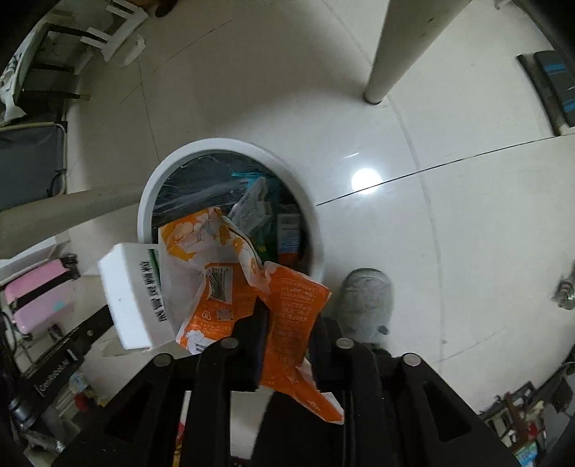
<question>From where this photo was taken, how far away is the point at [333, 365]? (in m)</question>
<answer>0.067m</answer>
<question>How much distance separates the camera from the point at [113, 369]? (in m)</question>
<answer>0.933m</answer>
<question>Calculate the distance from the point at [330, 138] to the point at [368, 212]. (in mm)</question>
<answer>168mm</answer>
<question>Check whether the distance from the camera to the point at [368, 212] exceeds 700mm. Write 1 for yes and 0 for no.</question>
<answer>0</answer>
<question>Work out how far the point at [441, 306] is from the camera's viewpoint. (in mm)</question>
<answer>440mm</answer>
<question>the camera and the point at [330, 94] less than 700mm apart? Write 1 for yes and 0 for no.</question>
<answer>1</answer>
